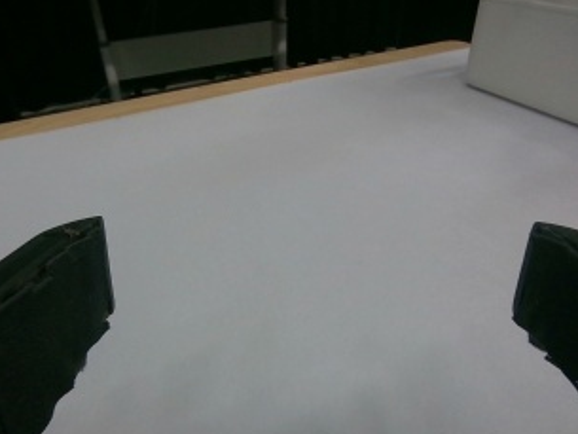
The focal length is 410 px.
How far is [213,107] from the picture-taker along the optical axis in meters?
0.422

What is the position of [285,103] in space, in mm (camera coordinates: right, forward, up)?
(-4, 432, 119)

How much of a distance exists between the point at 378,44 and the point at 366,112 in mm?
2533

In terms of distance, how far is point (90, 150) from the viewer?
34.1 centimetres

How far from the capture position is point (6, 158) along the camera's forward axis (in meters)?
0.328

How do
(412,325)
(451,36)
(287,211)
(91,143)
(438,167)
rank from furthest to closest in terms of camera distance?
(451,36) > (91,143) > (438,167) > (287,211) > (412,325)

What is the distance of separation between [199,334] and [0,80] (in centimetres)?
146.3

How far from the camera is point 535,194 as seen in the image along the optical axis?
0.983ft

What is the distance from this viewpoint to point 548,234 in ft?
0.264

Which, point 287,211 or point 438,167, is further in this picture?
point 438,167

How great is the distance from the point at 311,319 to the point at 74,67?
1.977 metres

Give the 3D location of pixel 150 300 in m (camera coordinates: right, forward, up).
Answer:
(-0.072, 0.211, -0.043)

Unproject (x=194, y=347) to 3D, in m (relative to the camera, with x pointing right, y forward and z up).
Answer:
(-0.044, 0.189, -0.061)

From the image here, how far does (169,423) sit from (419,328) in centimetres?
12.1

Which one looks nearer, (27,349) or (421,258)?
(27,349)

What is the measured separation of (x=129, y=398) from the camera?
16.8cm

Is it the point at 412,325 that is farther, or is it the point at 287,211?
the point at 287,211

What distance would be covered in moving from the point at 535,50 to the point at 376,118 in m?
0.162

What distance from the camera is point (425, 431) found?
0.532 ft

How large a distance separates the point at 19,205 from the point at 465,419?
11.48 inches

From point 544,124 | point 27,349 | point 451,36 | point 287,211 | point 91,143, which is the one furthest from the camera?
point 451,36

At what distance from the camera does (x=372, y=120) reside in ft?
1.307

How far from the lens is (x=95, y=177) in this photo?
30.7 cm
